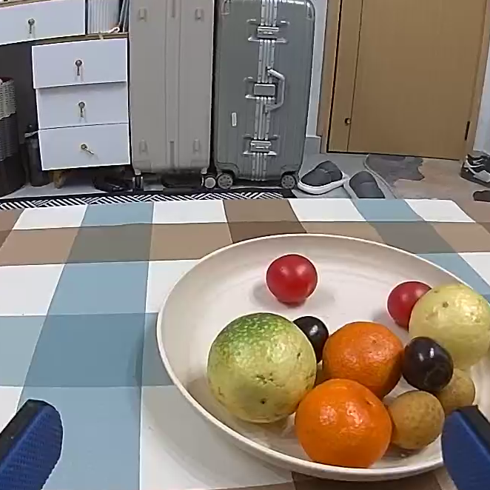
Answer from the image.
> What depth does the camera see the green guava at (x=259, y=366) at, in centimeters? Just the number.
20.0
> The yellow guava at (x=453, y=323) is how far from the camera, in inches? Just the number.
9.4
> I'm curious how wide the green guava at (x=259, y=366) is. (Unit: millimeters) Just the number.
50
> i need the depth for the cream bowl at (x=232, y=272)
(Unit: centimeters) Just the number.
32.4
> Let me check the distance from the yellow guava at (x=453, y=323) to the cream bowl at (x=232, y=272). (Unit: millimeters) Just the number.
156
